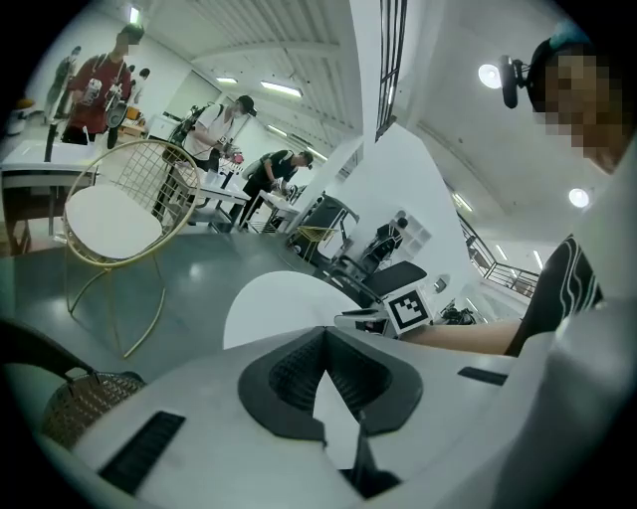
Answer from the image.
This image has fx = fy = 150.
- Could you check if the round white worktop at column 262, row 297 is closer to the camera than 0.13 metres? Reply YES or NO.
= NO
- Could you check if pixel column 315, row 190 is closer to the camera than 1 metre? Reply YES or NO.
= NO
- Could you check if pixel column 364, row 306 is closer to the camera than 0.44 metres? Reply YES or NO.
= NO
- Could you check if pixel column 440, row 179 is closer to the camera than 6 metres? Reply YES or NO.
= YES
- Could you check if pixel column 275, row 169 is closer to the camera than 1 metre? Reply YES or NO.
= NO
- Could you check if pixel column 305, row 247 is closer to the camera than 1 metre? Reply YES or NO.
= NO
